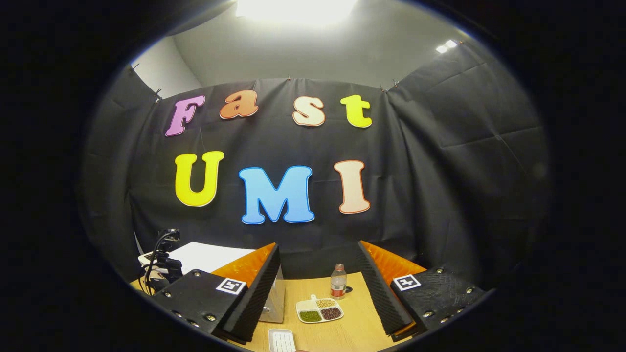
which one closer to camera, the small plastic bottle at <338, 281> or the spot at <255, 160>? the small plastic bottle at <338, 281>
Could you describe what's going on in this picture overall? A wide, fisheye view looks past two gripper fingers with black and orange parts towards a table holding a bottle, a divided dish of small colourful items and a few other objects. Behind it hangs a black curtain with big colourful letters spelling "Fast UMI". Bright ceiling lights shine from above.
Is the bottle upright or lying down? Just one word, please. Upright
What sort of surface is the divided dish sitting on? A light wooden tabletop
